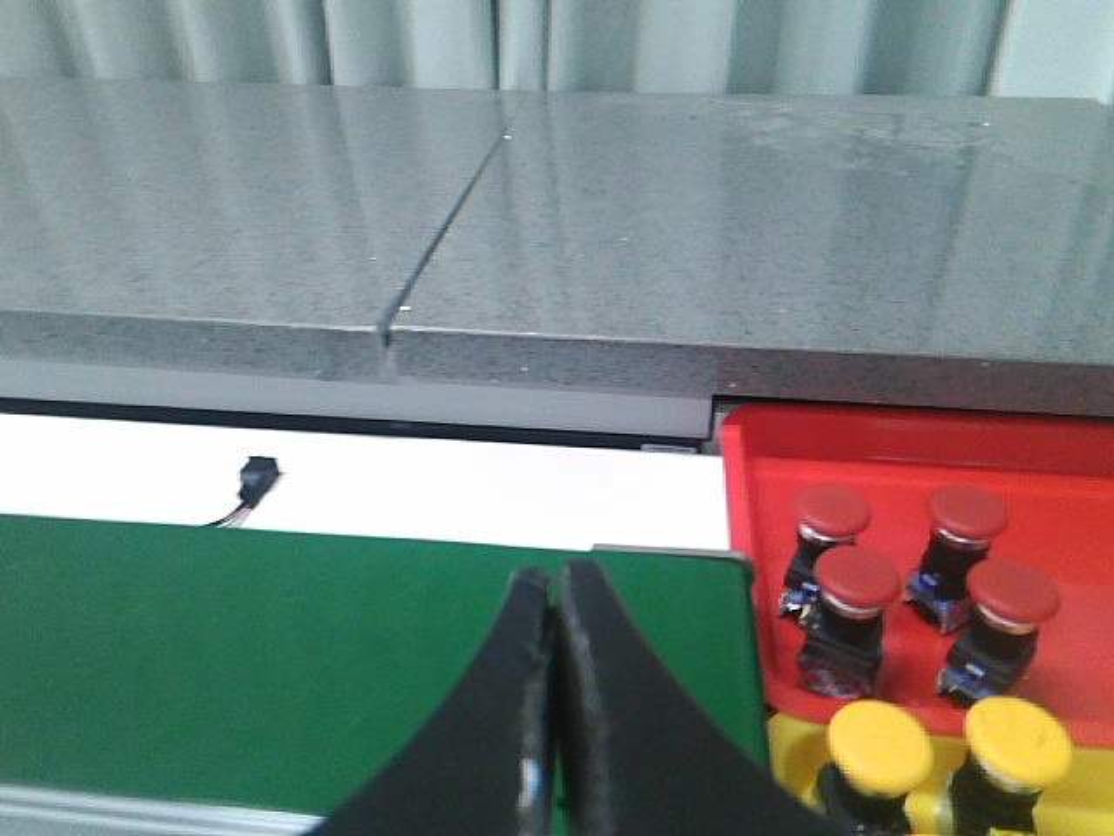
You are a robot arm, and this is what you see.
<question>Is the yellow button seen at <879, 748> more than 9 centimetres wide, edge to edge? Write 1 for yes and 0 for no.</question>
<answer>0</answer>
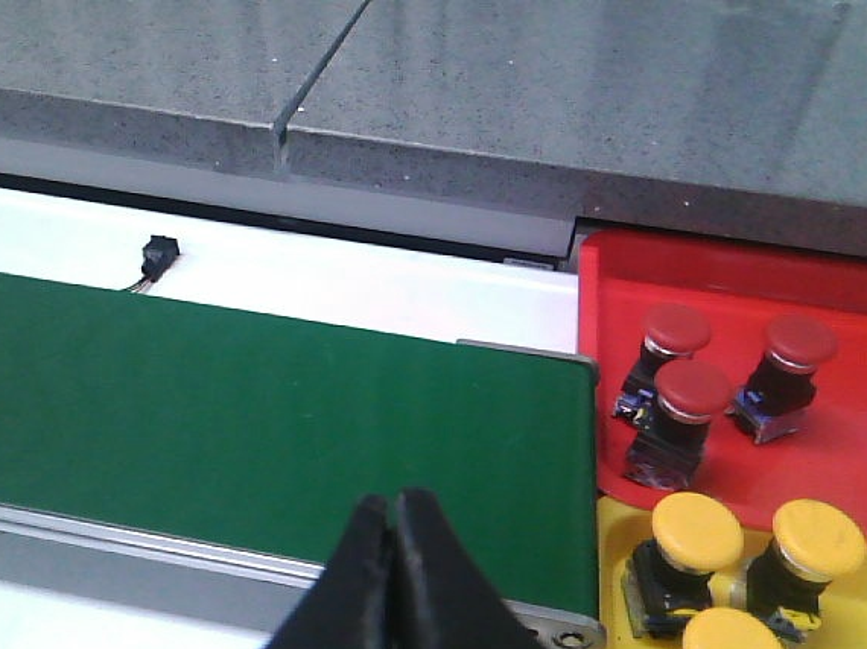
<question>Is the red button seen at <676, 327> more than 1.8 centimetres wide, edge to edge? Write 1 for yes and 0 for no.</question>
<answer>1</answer>
